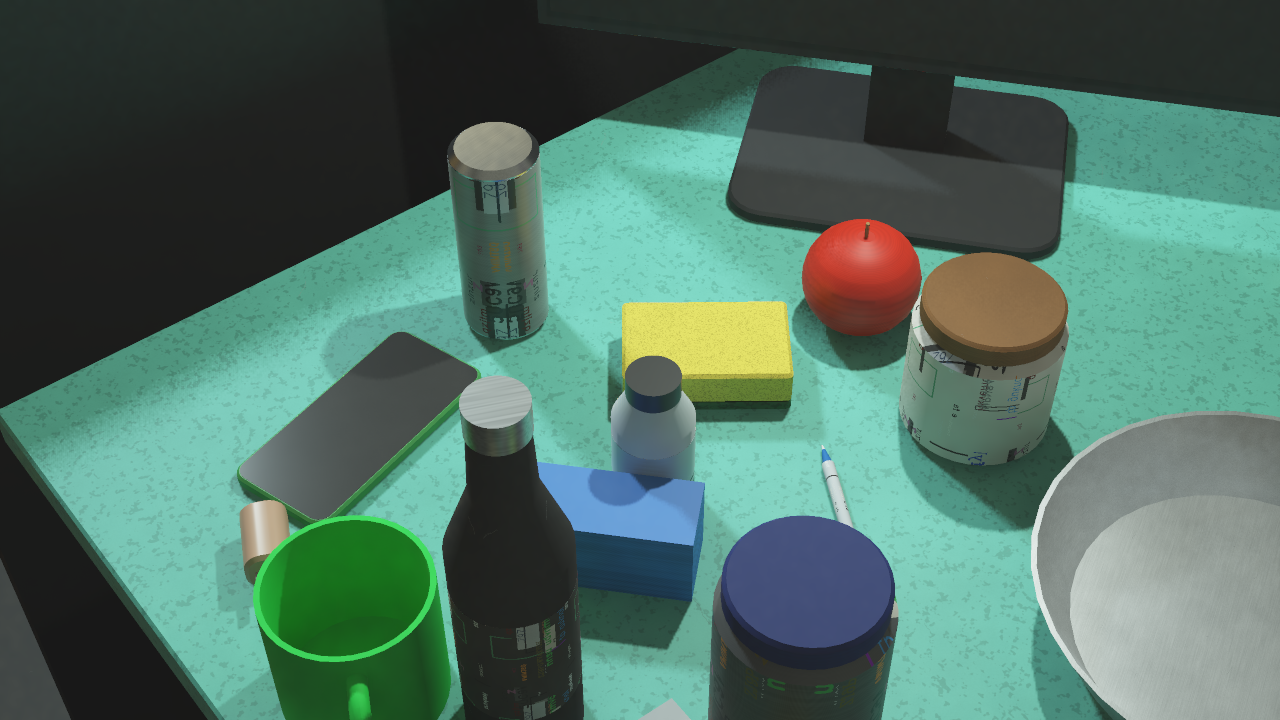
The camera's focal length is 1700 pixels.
1. What's the z-distance of the surface at <469, 43> from the camera (centimeters)? No need to be exact. Answer in JSON.
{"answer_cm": 127}
2. Which is nearer to us in this shot, the jar located at <984, 358> or the monitor located at <907, 123>? Answer in JSON.
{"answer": "jar"}
3. distance the jar located at <984, 358> and the bottle located at <654, 422>
Answer in centimeters. No need to be exact. Answer in JSON.
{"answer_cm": 18}
4. the surface at <1237, 55> or the bottle located at <654, 422> nearer to camera
Answer in JSON.
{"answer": "bottle located at <654, 422>"}
5. Depth reading at the surface at <31, 17> (centimeters)? No need to be exact. Answer in JSON.
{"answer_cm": 103}
6. The block located at <631, 529> and the surface at <469, 43>: distance (centimeters)? No need to be exact. Answer in JSON.
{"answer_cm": 52}
7. For this image, determine the depth of the surface at <1253, 647>. Answer in centimeters. No need to be exact. Answer in JSON.
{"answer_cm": 88}
8. Pick the farther one: the block located at <631, 529> or the surface at <717, 636>. Answer in JSON.
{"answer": "block located at <631, 529>"}
